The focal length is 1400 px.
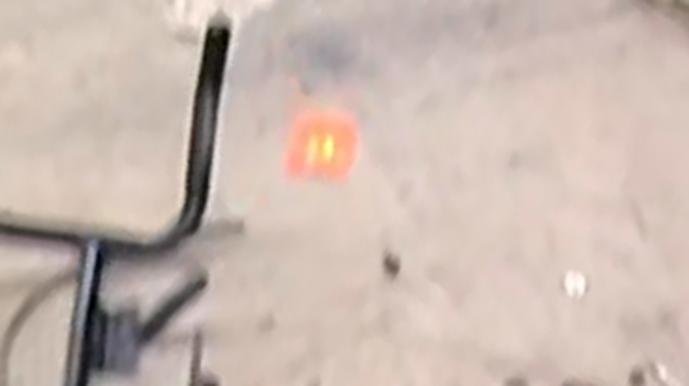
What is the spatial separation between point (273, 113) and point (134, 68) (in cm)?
13.5

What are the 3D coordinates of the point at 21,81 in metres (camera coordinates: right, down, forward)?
(-0.269, -0.093, 1.171)

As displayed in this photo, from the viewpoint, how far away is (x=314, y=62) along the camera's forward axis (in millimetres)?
1192

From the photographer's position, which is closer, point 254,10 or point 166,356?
point 166,356

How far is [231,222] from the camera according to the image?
104.7 cm

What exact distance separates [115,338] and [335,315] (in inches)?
5.92

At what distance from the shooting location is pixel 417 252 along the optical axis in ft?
3.41

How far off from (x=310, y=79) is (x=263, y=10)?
10.0 centimetres

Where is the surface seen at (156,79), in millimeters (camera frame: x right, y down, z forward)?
(-157, -95, 1175)

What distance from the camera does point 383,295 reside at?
3.295 feet

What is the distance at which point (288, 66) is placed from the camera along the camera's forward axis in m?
1.18

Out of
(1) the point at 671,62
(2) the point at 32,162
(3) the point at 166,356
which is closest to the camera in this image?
(3) the point at 166,356

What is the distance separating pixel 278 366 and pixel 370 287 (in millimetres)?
98

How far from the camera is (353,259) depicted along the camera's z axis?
102.2 cm

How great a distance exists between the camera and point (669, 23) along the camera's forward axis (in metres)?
1.23

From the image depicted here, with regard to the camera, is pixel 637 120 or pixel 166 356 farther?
pixel 637 120

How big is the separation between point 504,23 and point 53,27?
1.303 ft

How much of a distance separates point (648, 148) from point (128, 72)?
0.43m

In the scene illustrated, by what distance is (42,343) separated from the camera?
3.077 feet

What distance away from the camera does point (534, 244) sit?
103.8 centimetres

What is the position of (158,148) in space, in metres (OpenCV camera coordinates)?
(-0.147, -0.035, 1.114)

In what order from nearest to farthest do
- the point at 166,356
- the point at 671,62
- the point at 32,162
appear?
1. the point at 166,356
2. the point at 32,162
3. the point at 671,62
